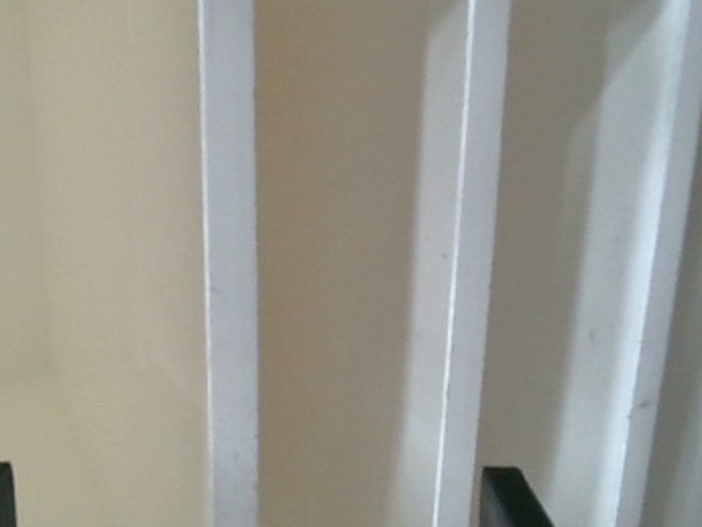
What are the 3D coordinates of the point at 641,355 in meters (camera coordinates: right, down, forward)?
(0.087, 0.027, 0.245)

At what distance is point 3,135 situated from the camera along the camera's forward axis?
459 millimetres

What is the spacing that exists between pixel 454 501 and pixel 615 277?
8.5cm

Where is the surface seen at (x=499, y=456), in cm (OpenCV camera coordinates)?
(5.6, 7.3, 30.9)

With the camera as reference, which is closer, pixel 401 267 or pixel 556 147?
pixel 401 267

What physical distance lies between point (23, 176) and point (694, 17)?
0.393m

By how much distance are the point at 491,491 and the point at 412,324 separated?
3.53 inches

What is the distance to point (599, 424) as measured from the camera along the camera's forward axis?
26.4 cm

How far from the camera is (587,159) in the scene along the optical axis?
254 mm

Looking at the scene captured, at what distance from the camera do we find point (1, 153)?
0.463 meters

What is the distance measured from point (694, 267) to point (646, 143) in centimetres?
7.7

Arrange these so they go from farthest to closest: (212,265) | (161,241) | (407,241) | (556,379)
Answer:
(556,379), (407,241), (161,241), (212,265)

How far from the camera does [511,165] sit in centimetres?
27.4

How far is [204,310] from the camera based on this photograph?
17.3 cm

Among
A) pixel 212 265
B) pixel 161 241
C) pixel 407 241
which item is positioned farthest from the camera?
pixel 407 241

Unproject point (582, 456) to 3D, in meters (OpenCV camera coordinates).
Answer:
(0.077, 0.064, 0.272)

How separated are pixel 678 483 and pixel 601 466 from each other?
7.0 centimetres

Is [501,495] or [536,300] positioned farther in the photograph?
[536,300]

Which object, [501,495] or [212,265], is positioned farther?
[212,265]

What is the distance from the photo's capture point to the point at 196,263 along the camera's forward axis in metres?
0.174

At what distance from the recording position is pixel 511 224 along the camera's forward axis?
275 mm

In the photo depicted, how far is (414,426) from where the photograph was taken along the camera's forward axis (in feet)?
0.788

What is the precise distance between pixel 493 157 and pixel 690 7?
7.0cm
